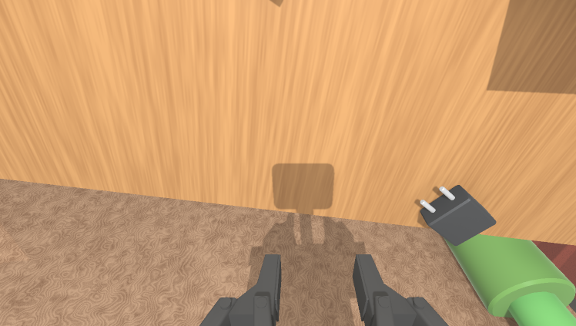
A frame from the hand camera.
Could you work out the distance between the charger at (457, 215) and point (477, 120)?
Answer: 7.9 centimetres.
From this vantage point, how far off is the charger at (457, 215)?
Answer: 20.3 centimetres.
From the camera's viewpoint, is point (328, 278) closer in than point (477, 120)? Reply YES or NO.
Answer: NO.
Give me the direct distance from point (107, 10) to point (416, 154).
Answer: 23.0 centimetres.
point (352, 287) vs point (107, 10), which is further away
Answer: Point (352, 287).
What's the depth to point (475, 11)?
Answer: 14.1 centimetres.
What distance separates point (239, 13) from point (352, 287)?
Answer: 30.0 centimetres.
